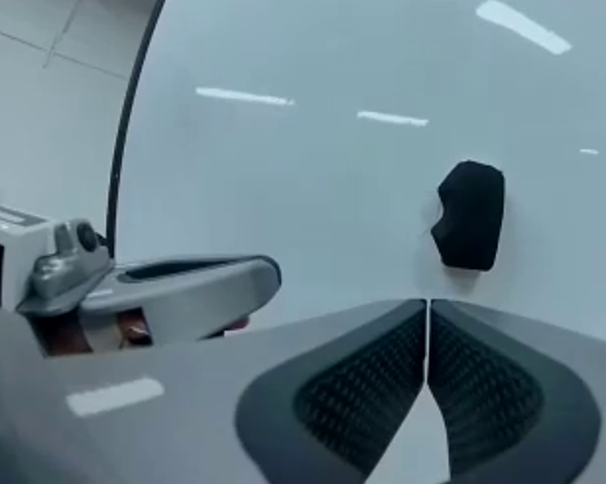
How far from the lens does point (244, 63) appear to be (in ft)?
1.323

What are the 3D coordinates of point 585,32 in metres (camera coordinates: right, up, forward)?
(0.405, 0.304, 0.230)

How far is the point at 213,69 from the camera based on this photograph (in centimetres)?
42.1

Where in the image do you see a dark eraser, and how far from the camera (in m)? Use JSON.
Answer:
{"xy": [469, 217], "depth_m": 0.276}

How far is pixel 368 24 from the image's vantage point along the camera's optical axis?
1.125 feet

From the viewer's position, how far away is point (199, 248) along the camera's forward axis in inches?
16.81

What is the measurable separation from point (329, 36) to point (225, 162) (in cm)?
22.7

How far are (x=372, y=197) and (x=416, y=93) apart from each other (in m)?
0.147

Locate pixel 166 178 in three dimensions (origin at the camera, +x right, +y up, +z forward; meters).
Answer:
(-0.200, 0.082, 0.445)

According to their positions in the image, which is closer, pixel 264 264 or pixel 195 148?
pixel 264 264

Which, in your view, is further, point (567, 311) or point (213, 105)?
point (213, 105)

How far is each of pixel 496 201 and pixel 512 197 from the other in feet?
0.150

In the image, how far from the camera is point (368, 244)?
35.1 centimetres

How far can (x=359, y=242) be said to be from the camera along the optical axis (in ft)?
1.164

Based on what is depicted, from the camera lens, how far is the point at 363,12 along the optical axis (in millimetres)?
345

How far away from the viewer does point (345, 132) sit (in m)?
0.356

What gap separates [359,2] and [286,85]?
169 mm

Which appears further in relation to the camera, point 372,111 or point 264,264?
point 372,111
